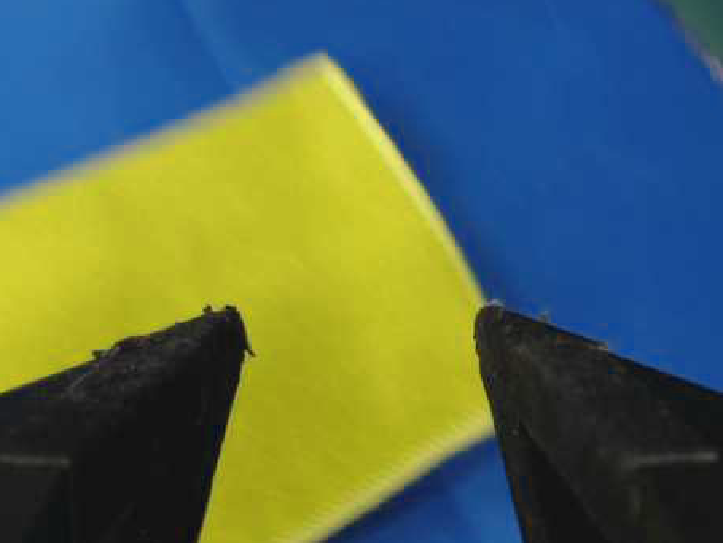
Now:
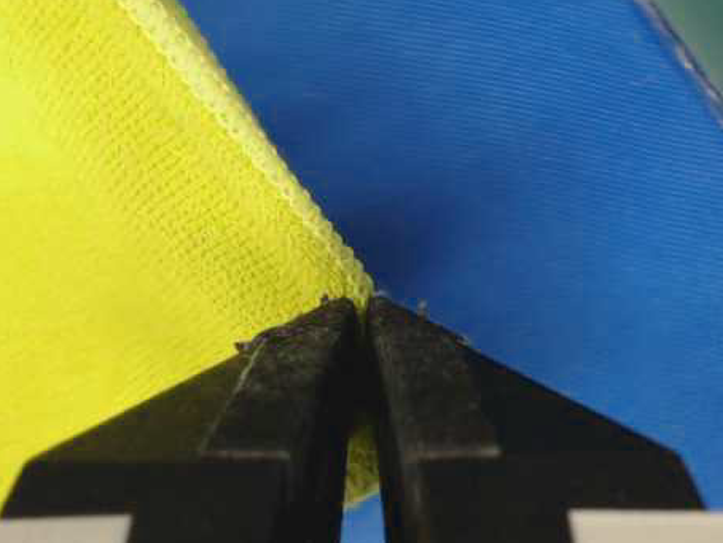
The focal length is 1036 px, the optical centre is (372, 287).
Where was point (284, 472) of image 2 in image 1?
on the gripper
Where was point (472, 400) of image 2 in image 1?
on the gripper
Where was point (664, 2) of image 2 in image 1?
out of view
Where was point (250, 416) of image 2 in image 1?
on the gripper
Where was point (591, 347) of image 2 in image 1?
out of view
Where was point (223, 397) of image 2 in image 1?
on the gripper
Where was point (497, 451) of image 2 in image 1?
on the gripper
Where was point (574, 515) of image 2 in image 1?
on the gripper
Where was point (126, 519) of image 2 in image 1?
on the gripper
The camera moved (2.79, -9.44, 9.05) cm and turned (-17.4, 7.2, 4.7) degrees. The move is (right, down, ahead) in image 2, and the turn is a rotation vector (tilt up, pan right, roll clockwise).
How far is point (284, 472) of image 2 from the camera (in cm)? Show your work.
Match in image 1: it moves with the camera, so can't triangulate
Estimated depth ≈ 8.9 cm
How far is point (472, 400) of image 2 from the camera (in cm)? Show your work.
Match in image 1: it moves with the camera, so can't triangulate
Estimated depth ≈ 10.3 cm
